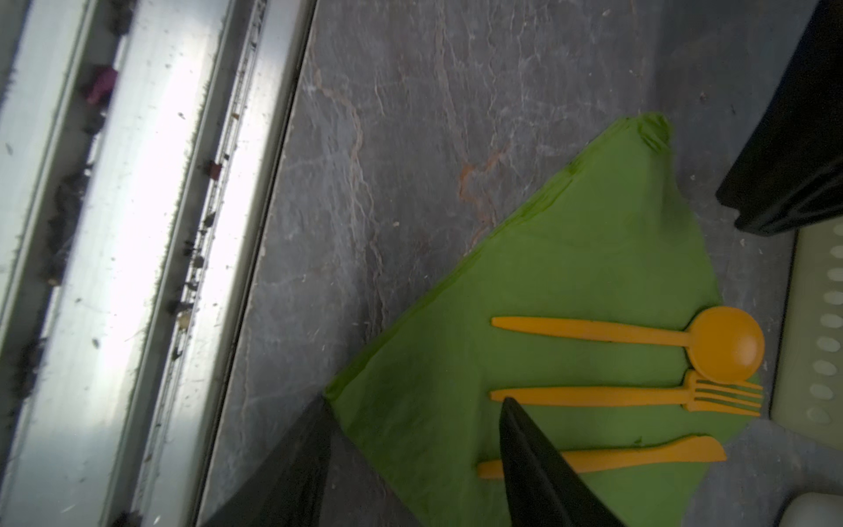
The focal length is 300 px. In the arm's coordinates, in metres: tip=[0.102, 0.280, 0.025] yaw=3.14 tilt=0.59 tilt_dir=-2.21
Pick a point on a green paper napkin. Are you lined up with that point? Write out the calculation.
Green paper napkin: pixel (598, 253)
Spot straight below the gripper: (396, 402)
Error right in the picture ≈ 0.100 m
Error up in the picture ≈ 0.049 m
Picture right, in the arm's axes = (cos(yaw), sin(yaw)) = (cos(3.14), sin(3.14)) = (-1.000, 0.002)
Picture up, in the arm's axes = (-sin(yaw), cos(yaw)) = (-0.002, -1.000)
Move = error right × picture right + error up × picture up = 0.100 × (-1.000, 0.002) + 0.049 × (-0.002, -1.000) = (-0.100, -0.049) m
Goal = tip + move = (0.102, 0.280) + (-0.100, -0.049) = (0.002, 0.231) m
Distance to move = √((-0.100)² + (-0.049)²) = 0.111 m
Lined up (within 0.02 m)? 0.111 ≥ 0.02, so no
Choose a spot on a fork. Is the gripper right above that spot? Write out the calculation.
Fork: pixel (700, 396)
Spot straight below the gripper: (396, 402)
Error right in the picture ≈ 0.186 m
Error up in the picture ≈ -0.030 m (as if seen from straight overhead; perspective puts the point's pixel above the landing spot)
Picture right, in the arm's axes = (cos(yaw), sin(yaw)) = (cos(3.14), sin(3.14)) = (-1.000, 0.002)
Picture up, in the arm's axes = (-sin(yaw), cos(yaw)) = (-0.002, -1.000)
Move = error right × picture right + error up × picture up = 0.186 × (-1.000, 0.002) + (-0.030) × (-0.002, -1.000) = (-0.186, 0.030) m
Goal = tip + move = (0.102, 0.280) + (-0.186, 0.030) = (-0.084, 0.310) m
Distance to move = √((-0.186)² + 0.030²) = 0.188 m
Lined up (within 0.02 m)? 0.188 ≥ 0.02, so no
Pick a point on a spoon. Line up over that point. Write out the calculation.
Spoon: pixel (721, 341)
Spot straight below the gripper: (396, 402)
Error right in the picture ≈ 0.187 m
Error up in the picture ≈ 0.002 m
Picture right, in the arm's axes = (cos(yaw), sin(yaw)) = (cos(3.14), sin(3.14)) = (-1.000, 0.002)
Picture up, in the arm's axes = (-sin(yaw), cos(yaw)) = (-0.002, -1.000)
Move = error right × picture right + error up × picture up = 0.187 × (-1.000, 0.002) + 0.002 × (-0.002, -1.000) = (-0.187, -0.002) m
Goal = tip + move = (0.102, 0.280) + (-0.187, -0.002) = (-0.085, 0.278) m
Distance to move = √((-0.187)² + (-0.002)²) = 0.187 m
Lined up already (within 0.02 m)? 0.187 ≥ 0.02, so no
